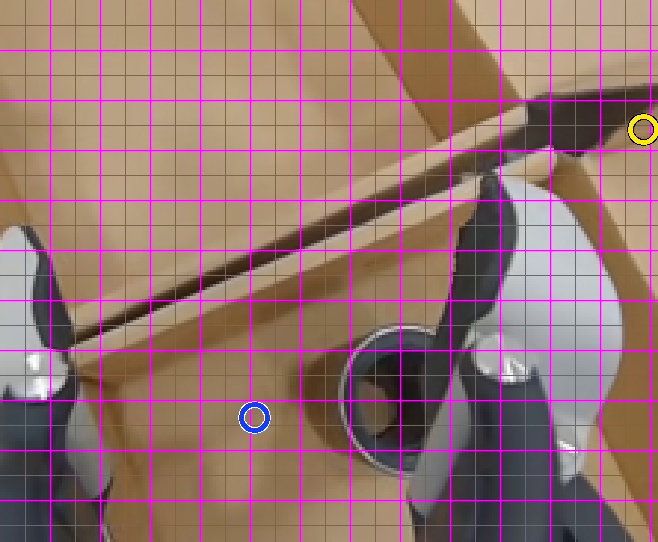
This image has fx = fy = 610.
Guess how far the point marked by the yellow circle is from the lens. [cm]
roughly 26.4 cm

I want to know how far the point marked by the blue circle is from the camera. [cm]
roughly 27.3 cm

